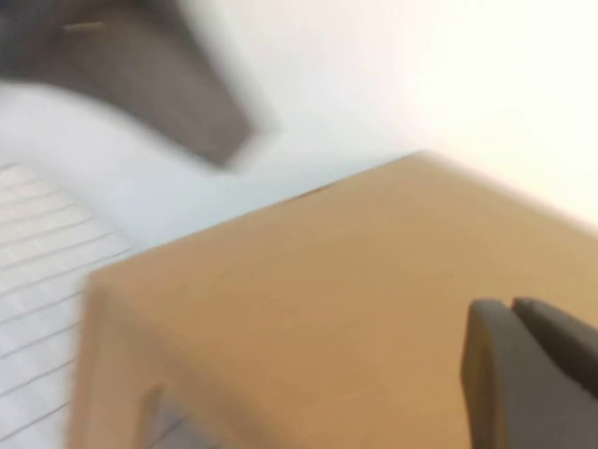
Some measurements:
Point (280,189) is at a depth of 0.67 meters.
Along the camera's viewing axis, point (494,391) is 0.08 meters out.
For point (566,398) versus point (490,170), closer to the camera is point (566,398).
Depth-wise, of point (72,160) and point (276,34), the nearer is point (276,34).
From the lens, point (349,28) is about 0.57 meters away.
